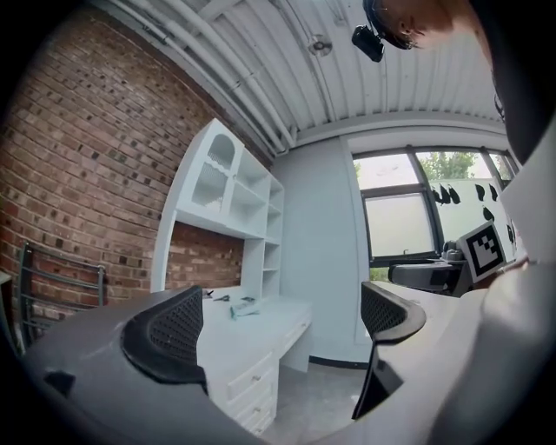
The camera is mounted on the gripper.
**what depth is the spot at (266, 335) at
In inches, please. Just the number.**
18.9

**Looking at this photo, is the spot at (313, 319) or the spot at (215, 219) farther from where the picture was taken?**
spot at (313, 319)

**Work out how far the spot at (390, 157) is from the camera's viewpoint. In inches, please. Just the number.**
58.8

**What's the depth of the spot at (187, 306) in this frame in inches? Just the number.**
2.9

**I'm trying to figure out if the spot at (349, 229) or the spot at (381, 187) is closer to the camera. Which?**
spot at (349, 229)

**Report the point-to-point distance between the spot at (215, 219) and the spot at (266, 335). In inches, please. Just the number.**
24.7

